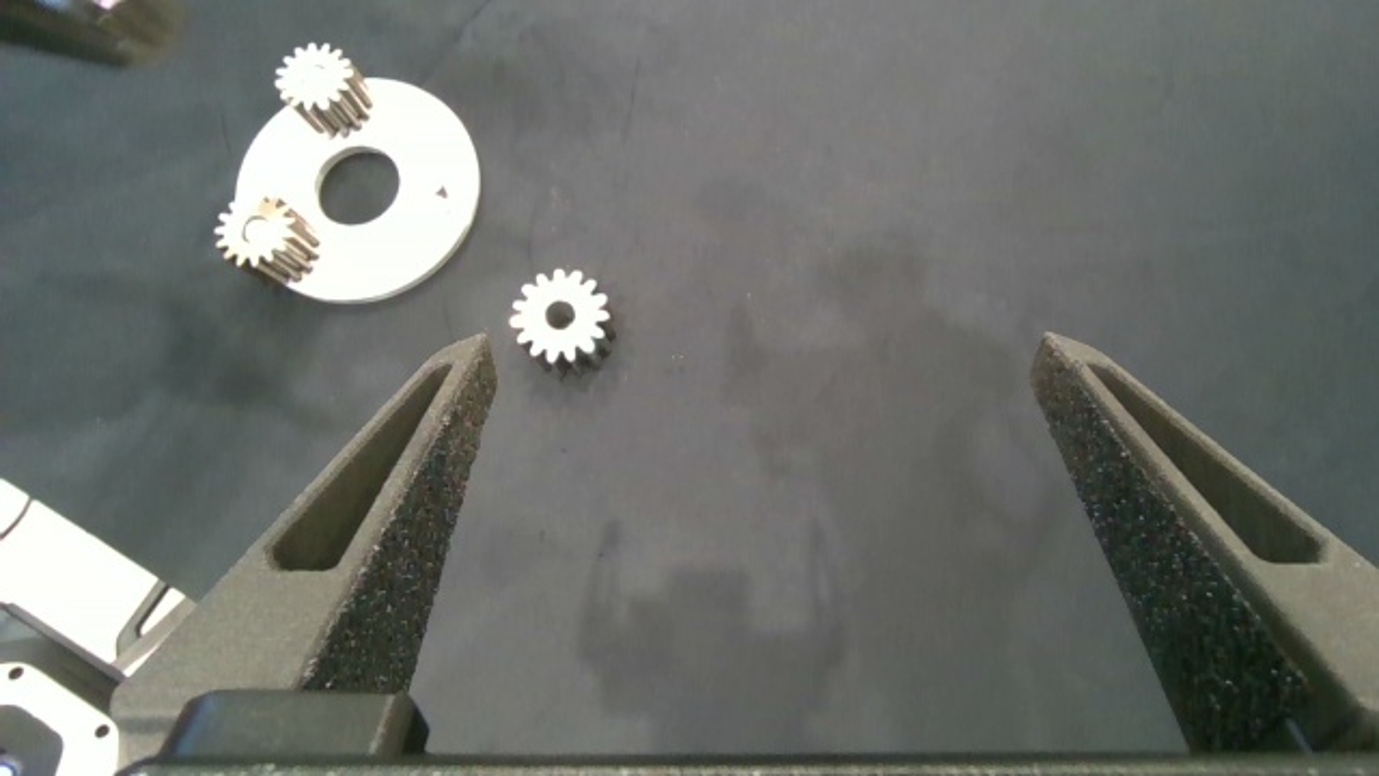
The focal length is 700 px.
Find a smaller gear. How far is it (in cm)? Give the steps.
Location: (266, 244)
Endpoints: (255, 270), (282, 200)
Size in the image = sqrt((282 - 255)**2 + (270 - 200)**2) = 75 px
Real size ~ 4.0 cm
Distance from the camera = focal length * real size / size in the image = 700 * 4.0 / 75 = 37.3 cm
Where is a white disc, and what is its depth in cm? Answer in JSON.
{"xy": [380, 255], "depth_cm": 38.7}
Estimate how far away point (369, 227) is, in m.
0.39
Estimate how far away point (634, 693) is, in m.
0.34
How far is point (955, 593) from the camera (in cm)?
35.5
